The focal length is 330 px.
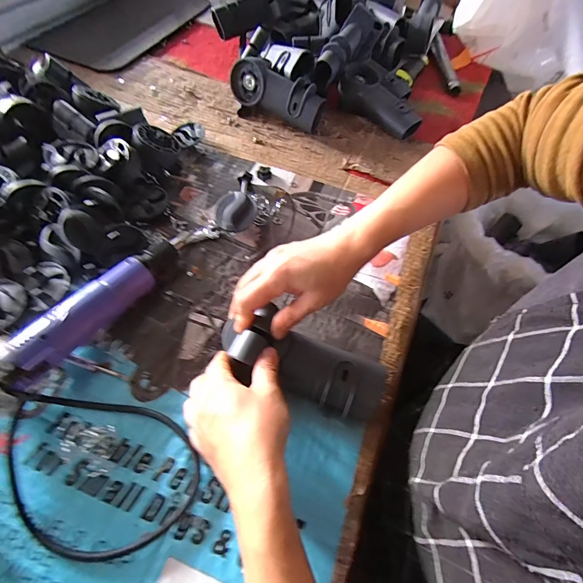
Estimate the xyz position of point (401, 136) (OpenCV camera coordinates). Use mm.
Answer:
(185, -262, 560)

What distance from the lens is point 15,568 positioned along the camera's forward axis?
250mm

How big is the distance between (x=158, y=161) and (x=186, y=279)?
0.644 ft

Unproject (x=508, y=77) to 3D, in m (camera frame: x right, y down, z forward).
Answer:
(0.507, -0.499, 0.777)

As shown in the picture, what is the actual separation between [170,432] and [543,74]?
40.34 inches

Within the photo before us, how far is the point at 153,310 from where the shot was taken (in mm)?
369

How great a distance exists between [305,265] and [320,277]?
0.017m

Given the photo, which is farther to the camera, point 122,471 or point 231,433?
point 122,471

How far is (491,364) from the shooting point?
0.224 m

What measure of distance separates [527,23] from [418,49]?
0.605 feet

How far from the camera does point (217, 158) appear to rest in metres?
0.509

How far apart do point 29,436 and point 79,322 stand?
0.109 metres

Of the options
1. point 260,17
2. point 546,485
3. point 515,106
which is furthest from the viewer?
point 260,17

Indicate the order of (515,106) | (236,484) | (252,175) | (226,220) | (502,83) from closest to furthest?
(236,484), (515,106), (226,220), (252,175), (502,83)

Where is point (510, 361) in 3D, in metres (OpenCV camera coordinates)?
(0.141, 0.045, 0.212)

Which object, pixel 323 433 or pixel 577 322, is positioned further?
pixel 323 433

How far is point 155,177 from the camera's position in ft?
1.572

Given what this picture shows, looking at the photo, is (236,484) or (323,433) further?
(323,433)

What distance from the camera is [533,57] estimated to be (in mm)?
702

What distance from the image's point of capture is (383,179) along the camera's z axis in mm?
511

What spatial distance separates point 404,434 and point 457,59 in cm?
80.4

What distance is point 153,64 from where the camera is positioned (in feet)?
2.122

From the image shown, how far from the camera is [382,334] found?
0.377 meters
